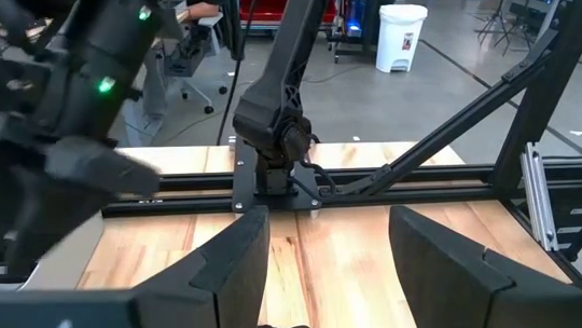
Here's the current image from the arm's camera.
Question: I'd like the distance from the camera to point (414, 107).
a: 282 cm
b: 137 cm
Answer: a: 282 cm

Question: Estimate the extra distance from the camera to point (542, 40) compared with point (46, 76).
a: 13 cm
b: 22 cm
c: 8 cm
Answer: b: 22 cm

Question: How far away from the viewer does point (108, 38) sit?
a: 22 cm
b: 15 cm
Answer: a: 22 cm

